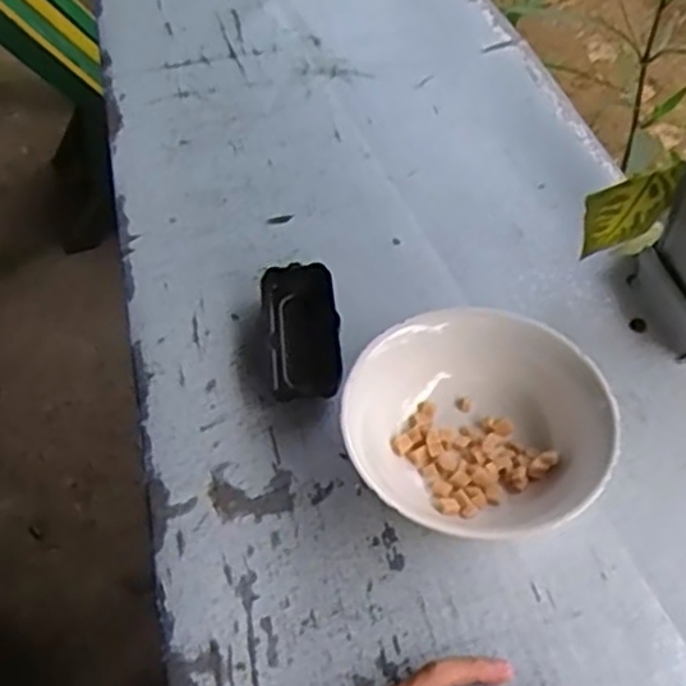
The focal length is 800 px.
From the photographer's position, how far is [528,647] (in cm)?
44.2

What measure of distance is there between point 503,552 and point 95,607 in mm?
902

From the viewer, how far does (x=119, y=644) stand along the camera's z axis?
1.143 m

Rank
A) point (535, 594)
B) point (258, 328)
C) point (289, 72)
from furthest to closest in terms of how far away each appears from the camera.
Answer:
point (289, 72), point (258, 328), point (535, 594)

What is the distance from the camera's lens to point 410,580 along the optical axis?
46.8 centimetres

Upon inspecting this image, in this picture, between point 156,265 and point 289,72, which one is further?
point 289,72

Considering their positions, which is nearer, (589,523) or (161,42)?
(589,523)

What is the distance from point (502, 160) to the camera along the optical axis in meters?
0.686

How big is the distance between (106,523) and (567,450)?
0.998 metres

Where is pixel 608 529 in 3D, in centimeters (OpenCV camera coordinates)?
(15.5, 10.9, 48.1)

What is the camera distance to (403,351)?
52.9 cm

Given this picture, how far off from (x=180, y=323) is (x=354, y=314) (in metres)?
0.129

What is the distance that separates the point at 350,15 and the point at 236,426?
532 mm

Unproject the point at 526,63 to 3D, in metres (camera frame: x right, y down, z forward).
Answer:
(0.173, -0.266, 0.768)

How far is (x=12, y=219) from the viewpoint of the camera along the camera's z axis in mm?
1792

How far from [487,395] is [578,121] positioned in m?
0.314

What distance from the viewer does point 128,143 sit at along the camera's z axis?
727mm

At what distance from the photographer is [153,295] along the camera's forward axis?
60.9 centimetres

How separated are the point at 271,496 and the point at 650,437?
24.3cm

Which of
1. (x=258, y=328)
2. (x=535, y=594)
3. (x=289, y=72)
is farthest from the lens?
(x=289, y=72)

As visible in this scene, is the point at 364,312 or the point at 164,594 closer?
the point at 164,594

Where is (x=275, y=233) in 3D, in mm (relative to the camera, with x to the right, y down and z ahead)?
(-56, -90, 653)

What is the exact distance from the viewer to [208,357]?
577 millimetres
